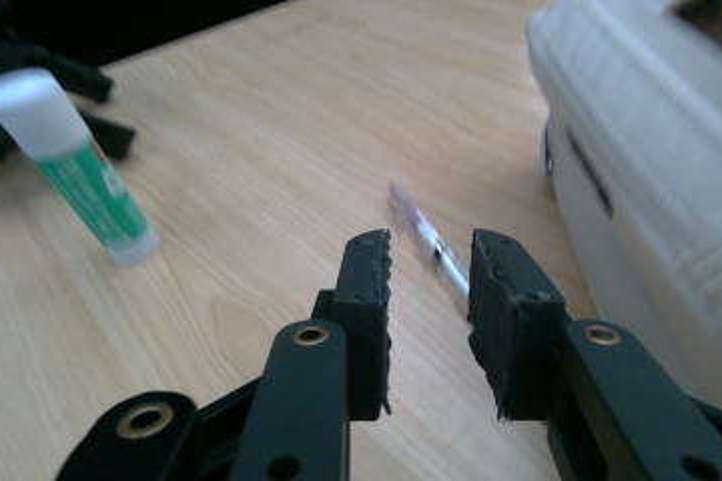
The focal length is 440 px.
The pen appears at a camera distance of 231 mm.
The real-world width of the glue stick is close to 25 mm.
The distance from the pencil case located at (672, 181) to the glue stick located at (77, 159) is 220 mm.
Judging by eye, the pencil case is 104 mm from the camera.
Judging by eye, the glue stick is 186 mm from the camera.
